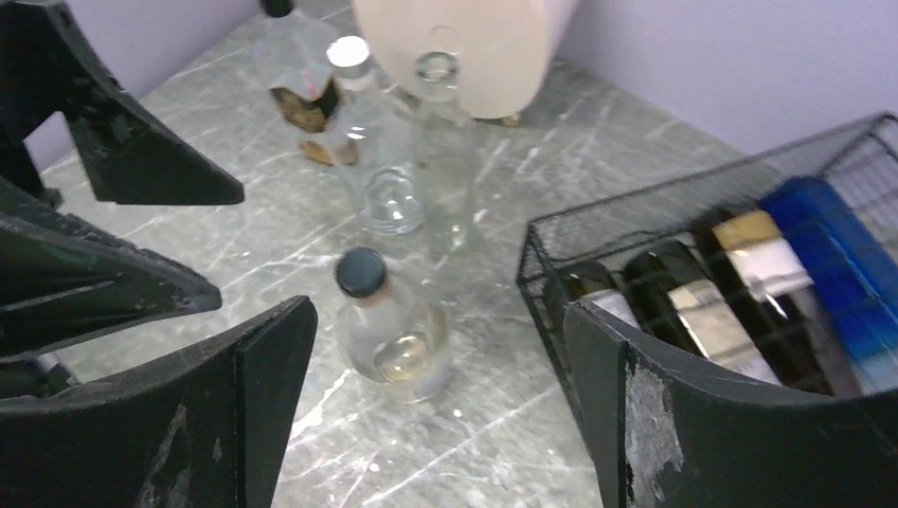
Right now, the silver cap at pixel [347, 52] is 283 mm from the gripper tips.
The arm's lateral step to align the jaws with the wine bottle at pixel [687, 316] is 218 mm right.
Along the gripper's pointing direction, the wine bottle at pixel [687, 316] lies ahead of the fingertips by 145 mm.
